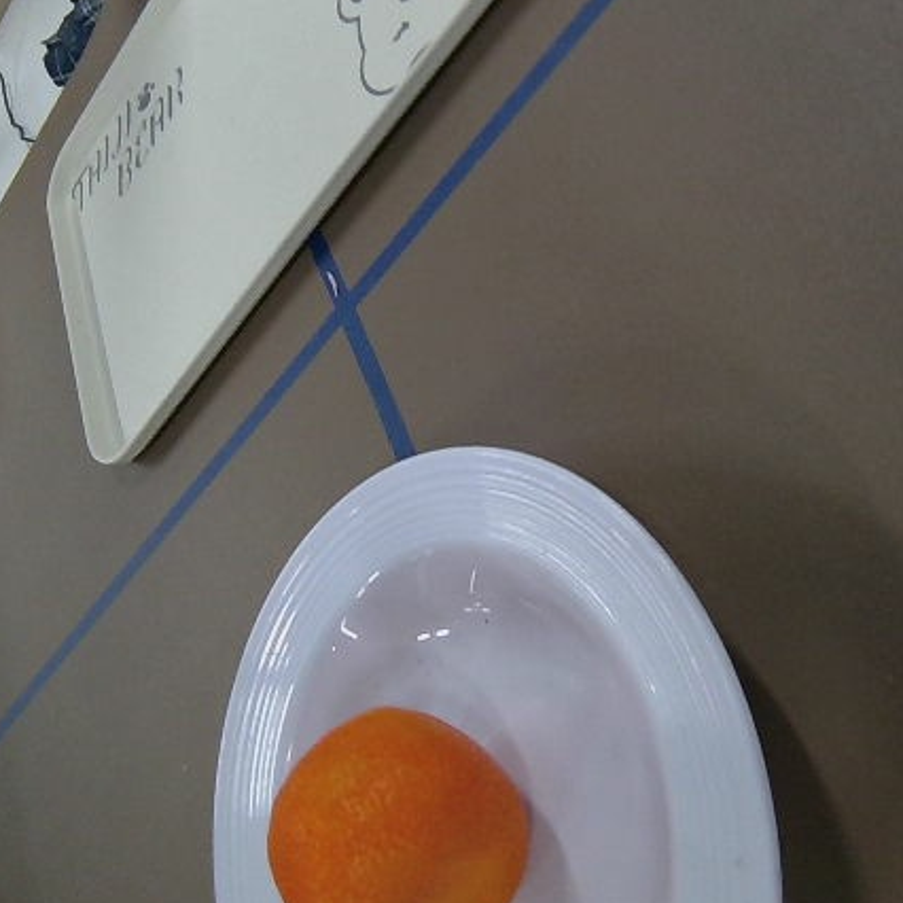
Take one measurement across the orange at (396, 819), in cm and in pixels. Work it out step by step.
True span ≈ 7.3 cm
Opposite edges: (272, 819), (528, 819)
Span in the image = 528 − 272 = 256 px
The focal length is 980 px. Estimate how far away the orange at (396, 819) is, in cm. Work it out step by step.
Depth = focal length × true span ÷ span in the image = 980 × 7.3 ÷ 256 = 27.9 cm
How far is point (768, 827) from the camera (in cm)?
21.5
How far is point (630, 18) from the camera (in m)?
0.341
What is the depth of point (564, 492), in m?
0.274
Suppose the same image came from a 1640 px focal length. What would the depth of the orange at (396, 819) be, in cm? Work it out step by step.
Depth = focal length × true span ÷ span in the image = 1640 × 7.3 ÷ 256 = 46.8 cm
